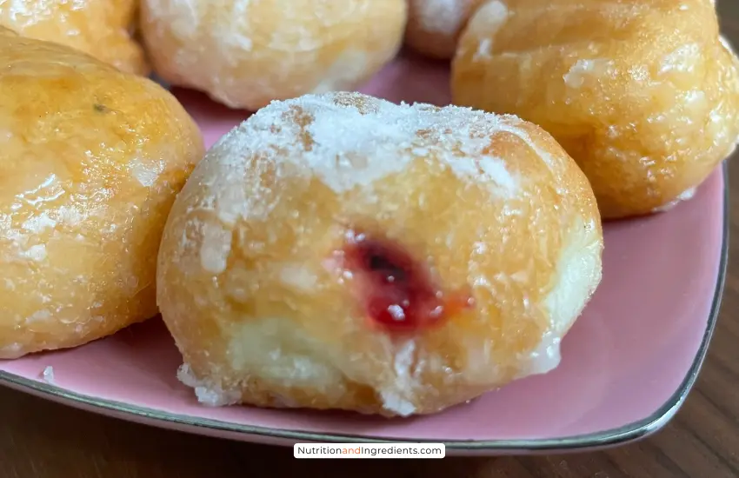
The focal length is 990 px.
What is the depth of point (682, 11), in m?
0.202
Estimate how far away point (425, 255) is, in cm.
15.7
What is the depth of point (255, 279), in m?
0.161
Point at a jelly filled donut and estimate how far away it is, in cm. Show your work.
Location: (376, 256)
Opposite edges: (157, 281), (599, 232)
Apparent span = sqrt((599 - 157)^2 + (281 - 232)^2) = 445 px
Real span: about 7.3 cm
Depth = focal length * real span / apparent span = 990 * 7.3 / 445 = 16.2 cm
